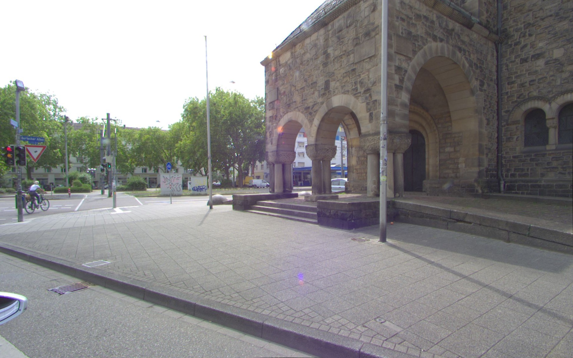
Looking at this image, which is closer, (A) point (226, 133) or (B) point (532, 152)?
(B) point (532, 152)

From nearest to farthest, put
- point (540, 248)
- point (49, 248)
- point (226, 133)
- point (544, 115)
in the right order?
point (540, 248) < point (49, 248) < point (544, 115) < point (226, 133)

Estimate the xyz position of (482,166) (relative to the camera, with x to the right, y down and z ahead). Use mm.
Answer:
(7581, -664, 11340)

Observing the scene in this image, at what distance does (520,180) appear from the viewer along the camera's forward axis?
11.5 metres

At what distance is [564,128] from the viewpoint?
35.4 ft

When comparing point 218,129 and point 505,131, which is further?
point 218,129

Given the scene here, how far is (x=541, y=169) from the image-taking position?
1100cm

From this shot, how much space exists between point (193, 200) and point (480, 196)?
67.8 feet

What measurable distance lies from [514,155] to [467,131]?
2.17 meters

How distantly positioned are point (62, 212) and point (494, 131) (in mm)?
21662

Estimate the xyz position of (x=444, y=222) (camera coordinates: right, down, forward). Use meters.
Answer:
(3.73, 0.86, 6.95)

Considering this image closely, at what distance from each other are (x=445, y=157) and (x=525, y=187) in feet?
9.86

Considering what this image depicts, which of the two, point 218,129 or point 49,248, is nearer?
point 49,248

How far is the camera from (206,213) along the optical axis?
11.9 metres

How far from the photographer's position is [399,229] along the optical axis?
7.17 meters

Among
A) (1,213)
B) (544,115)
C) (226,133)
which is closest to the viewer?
(544,115)

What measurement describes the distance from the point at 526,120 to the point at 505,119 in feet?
2.32

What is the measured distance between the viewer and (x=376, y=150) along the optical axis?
8693 millimetres

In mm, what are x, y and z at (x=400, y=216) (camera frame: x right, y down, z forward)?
(3142, 855, 8070)

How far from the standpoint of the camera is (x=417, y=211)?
7.63m

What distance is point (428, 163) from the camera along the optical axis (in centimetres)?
1338

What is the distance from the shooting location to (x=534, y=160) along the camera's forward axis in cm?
1116

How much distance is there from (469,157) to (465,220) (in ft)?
20.4
